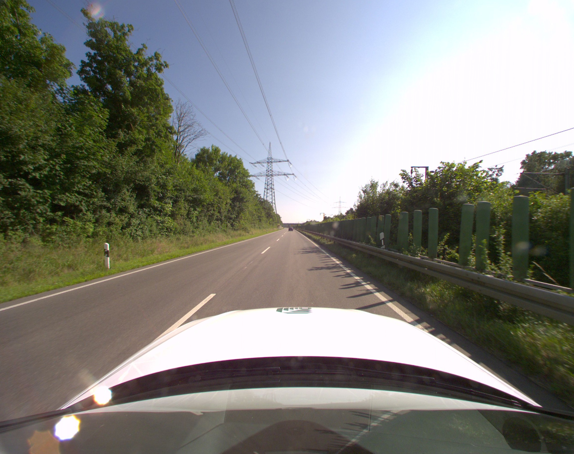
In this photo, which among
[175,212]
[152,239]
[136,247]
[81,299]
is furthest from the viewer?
[175,212]

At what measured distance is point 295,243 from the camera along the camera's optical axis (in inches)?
771

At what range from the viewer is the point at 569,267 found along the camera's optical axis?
2576 millimetres

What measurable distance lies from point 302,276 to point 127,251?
9854 mm

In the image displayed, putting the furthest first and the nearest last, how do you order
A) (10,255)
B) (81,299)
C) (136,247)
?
(136,247) > (10,255) > (81,299)

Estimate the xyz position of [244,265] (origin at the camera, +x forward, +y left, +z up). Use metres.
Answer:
(8.60, 1.88, -1.58)

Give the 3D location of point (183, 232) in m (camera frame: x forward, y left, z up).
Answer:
(19.24, 9.62, -0.62)

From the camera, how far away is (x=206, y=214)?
2437 centimetres

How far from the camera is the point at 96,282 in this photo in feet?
20.9

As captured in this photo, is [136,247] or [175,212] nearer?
[136,247]

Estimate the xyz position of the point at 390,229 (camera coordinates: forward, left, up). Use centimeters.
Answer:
(791, -365, -15)

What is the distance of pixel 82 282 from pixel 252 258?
6078 millimetres

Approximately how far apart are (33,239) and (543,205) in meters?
52.5

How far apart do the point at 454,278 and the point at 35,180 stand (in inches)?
559

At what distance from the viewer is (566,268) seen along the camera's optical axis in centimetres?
258

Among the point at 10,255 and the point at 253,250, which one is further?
the point at 253,250

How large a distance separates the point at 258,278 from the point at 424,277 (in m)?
4.44

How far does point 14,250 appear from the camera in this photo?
7723 mm

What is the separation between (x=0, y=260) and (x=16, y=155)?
3.79m

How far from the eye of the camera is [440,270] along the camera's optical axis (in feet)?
14.6

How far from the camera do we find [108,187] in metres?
11.5

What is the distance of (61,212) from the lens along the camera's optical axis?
10.6 m

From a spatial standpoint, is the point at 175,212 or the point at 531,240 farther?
the point at 175,212
